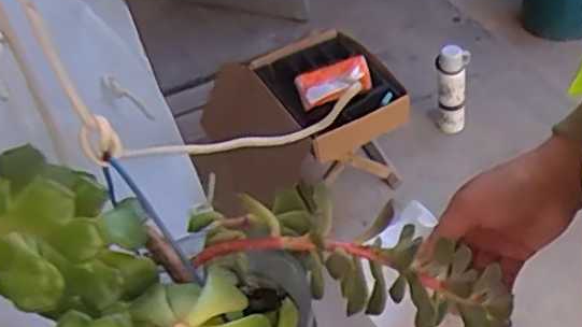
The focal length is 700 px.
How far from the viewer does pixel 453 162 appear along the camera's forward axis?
2084mm

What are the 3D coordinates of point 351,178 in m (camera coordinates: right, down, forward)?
(0.167, 0.039, 1.879)

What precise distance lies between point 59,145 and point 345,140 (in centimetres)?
138.7

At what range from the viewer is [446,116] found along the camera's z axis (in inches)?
81.47

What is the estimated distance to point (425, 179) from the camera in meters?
2.002

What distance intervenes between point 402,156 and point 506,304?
1712 mm

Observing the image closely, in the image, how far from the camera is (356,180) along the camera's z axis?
74.27 inches

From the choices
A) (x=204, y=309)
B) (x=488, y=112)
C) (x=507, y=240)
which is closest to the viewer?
(x=204, y=309)

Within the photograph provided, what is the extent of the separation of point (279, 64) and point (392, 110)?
37.7 centimetres

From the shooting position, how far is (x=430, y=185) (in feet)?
6.629

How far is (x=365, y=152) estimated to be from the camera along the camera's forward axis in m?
1.876

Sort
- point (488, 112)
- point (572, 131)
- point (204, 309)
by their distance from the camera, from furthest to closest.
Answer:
point (488, 112) > point (572, 131) > point (204, 309)

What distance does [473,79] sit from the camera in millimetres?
2179

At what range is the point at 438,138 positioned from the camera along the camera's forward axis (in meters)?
2.033

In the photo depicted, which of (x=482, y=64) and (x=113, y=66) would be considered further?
(x=482, y=64)

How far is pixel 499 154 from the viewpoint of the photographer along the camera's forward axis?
2.190m

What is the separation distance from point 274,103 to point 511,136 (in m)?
0.798

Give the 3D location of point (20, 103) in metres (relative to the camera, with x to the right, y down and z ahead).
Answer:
(-0.095, -0.021, 0.261)

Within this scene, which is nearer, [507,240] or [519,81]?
[507,240]

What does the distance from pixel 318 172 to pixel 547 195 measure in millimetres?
1302

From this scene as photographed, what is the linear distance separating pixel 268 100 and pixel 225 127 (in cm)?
14.4

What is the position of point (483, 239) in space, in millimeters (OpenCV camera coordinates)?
(158, 62, 556)
